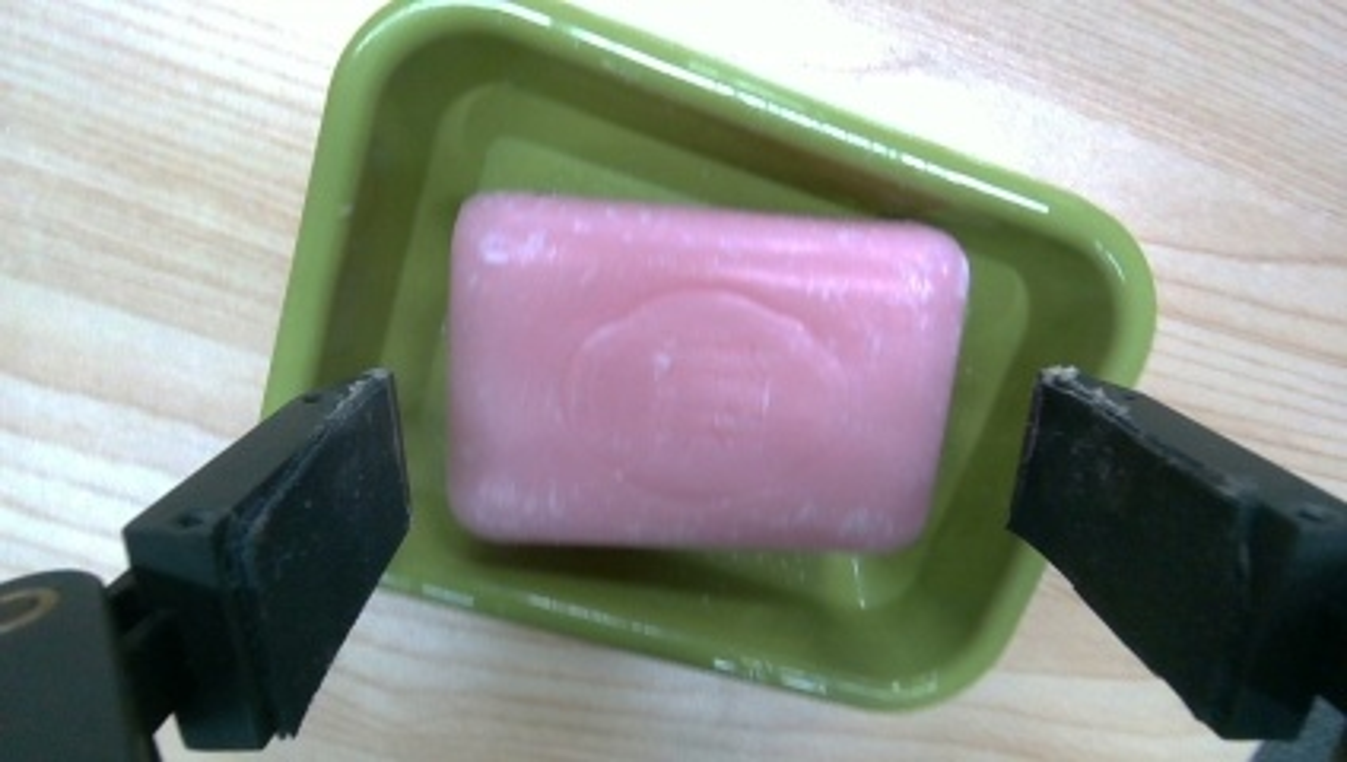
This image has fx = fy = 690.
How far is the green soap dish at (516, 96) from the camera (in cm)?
10.5
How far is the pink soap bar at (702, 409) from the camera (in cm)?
8.9
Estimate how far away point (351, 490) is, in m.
0.073
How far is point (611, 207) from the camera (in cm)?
8.7
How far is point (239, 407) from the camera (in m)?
0.136
